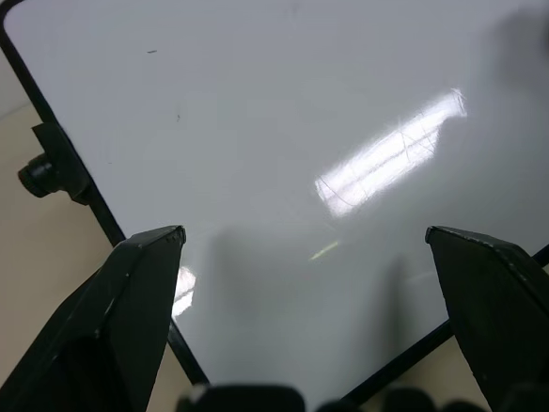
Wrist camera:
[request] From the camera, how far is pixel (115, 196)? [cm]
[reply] Pixel (115, 196) sits about 13.1 cm away.
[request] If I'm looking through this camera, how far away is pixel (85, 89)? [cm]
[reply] Roughly 14.1 cm from the viewpoint.
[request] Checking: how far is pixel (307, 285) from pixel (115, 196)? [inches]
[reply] About 2.9 in.
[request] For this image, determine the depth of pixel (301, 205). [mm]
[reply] Roughly 128 mm.
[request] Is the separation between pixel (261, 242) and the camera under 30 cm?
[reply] yes
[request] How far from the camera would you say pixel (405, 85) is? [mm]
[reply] I'd say 137 mm.
